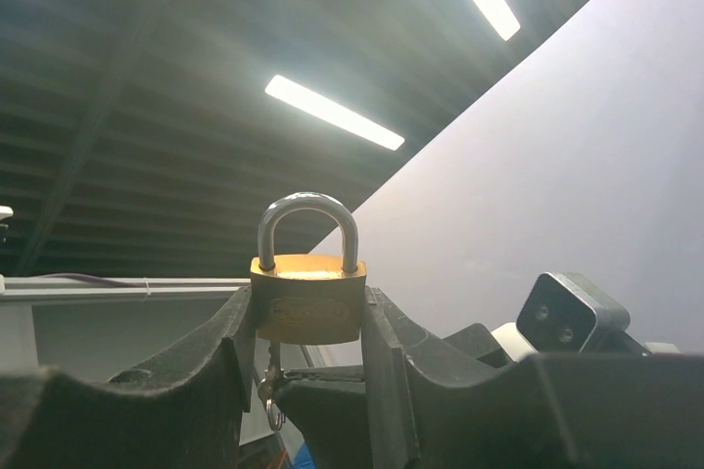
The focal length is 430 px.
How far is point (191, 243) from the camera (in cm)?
334.6
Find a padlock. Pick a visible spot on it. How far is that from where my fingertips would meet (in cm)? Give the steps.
Where the fingertips would meet: at (312, 293), depth ≈ 14.9 cm
Padlock: at (306, 286), depth ≈ 13.3 cm
Ahead = object depth − fingertip depth = 13.3 − 14.9 = -1.6 cm
Right of the fingertips ≈ -0.2 cm
Down from the fingertips ≈ -0.4 cm
Distance = √(ahead² + right² + down²) = √((-1.6)² + (-0.2)² + (-0.4)²) = 1.7 cm
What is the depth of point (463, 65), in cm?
282.4
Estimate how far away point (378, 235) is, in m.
0.851
